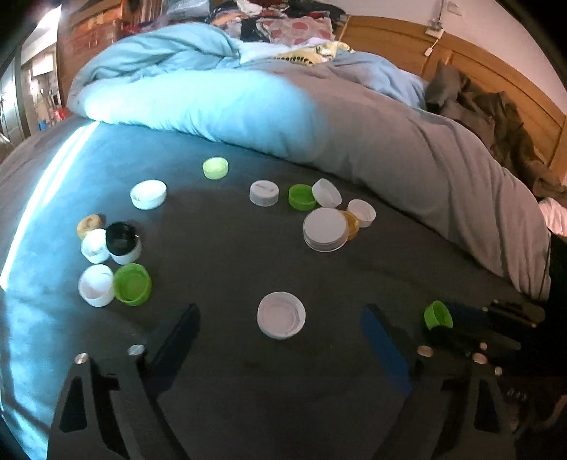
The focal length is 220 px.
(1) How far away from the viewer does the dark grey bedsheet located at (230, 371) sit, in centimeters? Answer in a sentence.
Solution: The distance between the lens and the dark grey bedsheet located at (230, 371) is 10.8 centimeters.
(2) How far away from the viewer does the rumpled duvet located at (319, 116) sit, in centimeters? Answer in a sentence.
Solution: The distance between the lens and the rumpled duvet located at (319, 116) is 21.7 centimeters.
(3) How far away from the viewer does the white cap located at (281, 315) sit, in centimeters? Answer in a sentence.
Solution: The distance between the lens and the white cap located at (281, 315) is 12.9 centimeters.
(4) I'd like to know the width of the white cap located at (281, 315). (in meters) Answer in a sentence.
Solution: For the white cap located at (281, 315), the width is 0.031 meters.
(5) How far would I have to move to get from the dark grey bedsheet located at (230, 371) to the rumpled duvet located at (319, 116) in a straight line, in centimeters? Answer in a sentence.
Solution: A string stretched from the dark grey bedsheet located at (230, 371) to the rumpled duvet located at (319, 116) would measure 25.7 centimeters.
